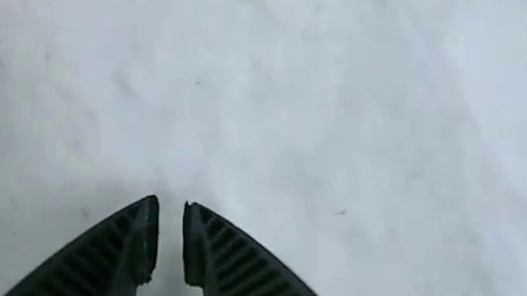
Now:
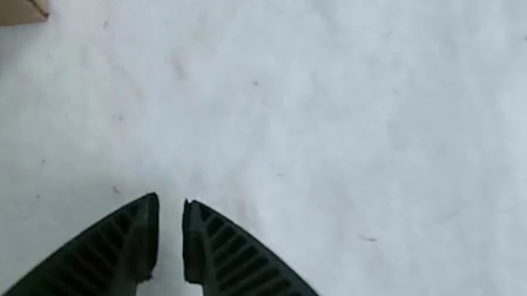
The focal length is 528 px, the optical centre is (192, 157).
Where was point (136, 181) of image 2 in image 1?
[103, 198]
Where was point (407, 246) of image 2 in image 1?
[379, 212]
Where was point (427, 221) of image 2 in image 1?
[394, 184]
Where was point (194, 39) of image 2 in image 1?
[132, 53]
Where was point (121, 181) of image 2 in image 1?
[88, 201]
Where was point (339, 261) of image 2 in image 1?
[314, 240]
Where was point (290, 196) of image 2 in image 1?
[254, 186]
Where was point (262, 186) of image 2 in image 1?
[224, 181]
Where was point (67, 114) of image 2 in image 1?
[26, 150]
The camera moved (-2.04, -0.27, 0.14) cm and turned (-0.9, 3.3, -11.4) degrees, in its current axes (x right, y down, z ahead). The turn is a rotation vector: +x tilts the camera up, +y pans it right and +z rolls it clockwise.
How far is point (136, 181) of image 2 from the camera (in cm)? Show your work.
In image 1: (103, 198)
Lens distortion: small
Corrected for the turn = (103, 198) rotated by (0.9, -3.3, 11.4) degrees = (66, 169)
Disparity in x = 66 − 136 = -70 px
Pixels from centre = 66 − 192 = -126 px
Depth = (focal length × move right − pixels from centre × move ahead) ÷ disparity = (528 × (-2.04) − (-126) × 0.14) ÷ (-70) = (-1077.12 − (-17.64)) ÷ (-70) = -1059.48 ÷ (-70) = 15.1 cm
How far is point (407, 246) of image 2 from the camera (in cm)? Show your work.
In image 1: (379, 212)
Lens distortion: small
Corrected for the turn = (379, 212) rotated by (0.9, -3.3, 11.4) degrees = (332, 235)
Disparity in x = 332 − 407 = -75 px
Pixels from centre = 332 − 192 = 140 px
Depth = (focal length × move right − pixels from centre × move ahead) ÷ disparity = (528 × (-2.04) − 140 × 0.14) ÷ (-75) = (-1077.12 − 19.6) ÷ (-75) = -1096.72 ÷ (-75) = 14.6 cm
